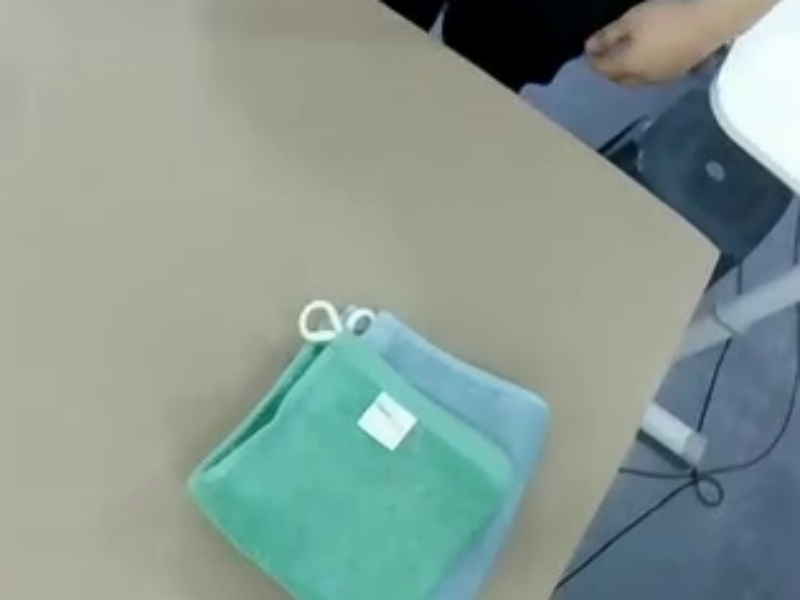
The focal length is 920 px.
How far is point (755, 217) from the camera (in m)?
1.370
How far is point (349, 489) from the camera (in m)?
0.611
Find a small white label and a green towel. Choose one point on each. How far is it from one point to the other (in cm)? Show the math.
Small white label: pixel (387, 423), depth ≈ 63.7 cm
Green towel: pixel (349, 486), depth ≈ 61.2 cm
Offset in the image plane ≈ 4.9 cm
Depth offset = 63.7 - 61.2 = 2.5 cm
Distance = √(offset in the image plane² + depth offset²) = √(4.9² + 2.5²) = 5.5 cm
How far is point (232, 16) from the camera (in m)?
0.726
